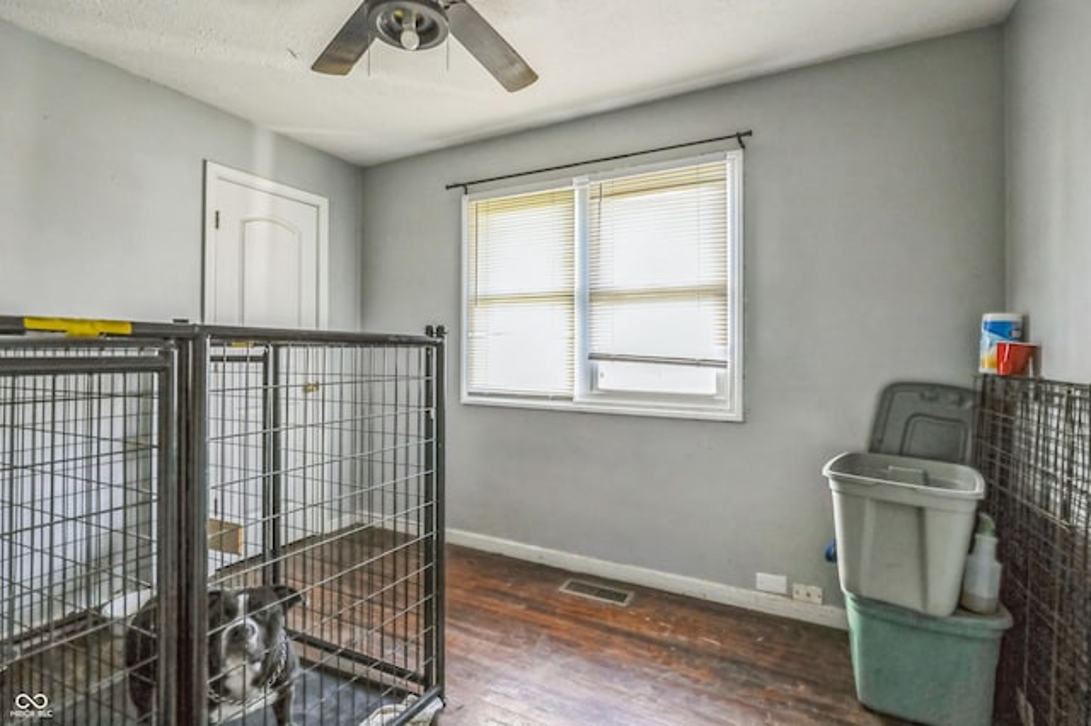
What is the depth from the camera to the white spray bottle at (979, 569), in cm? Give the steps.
Edges: (987, 513), (979, 613)
Physical span across the line of sight ≈ 32.1 cm
Span in pixels = √((987 − 979)² + (613 − 513)²) = 100 px
Focal length ≈ 540 px
Depth = focal length × physical span / span in pixels = 540 × 32.1 / 100 = 173.3 cm
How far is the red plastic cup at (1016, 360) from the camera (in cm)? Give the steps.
Edges: (995, 358), (1034, 358)
Physical span across the line of sight ≈ 13.6 cm
Span in pixels = 1034 − 995 = 39 px
Depth = focal length × physical span / span in pixels = 540 × 13.6 / 39 = 188.3 cm
